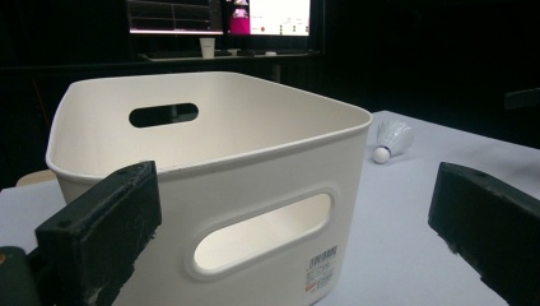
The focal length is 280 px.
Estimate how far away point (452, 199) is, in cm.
7.9
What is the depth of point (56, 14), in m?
1.163
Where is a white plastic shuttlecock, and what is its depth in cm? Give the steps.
Pixel: (394, 133)
Opposite edges: (377, 139), (408, 145)
Span in pixels = sqrt((408 - 377)**2 + (145 - 139)**2) = 32 px
True span ~ 5.5 cm
Distance from the camera = focal length * true span / span in pixels = 280 * 5.5 / 32 = 48.1 cm
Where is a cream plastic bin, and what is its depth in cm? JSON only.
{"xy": [257, 156], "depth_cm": 12.2}
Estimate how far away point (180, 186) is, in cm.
10.9
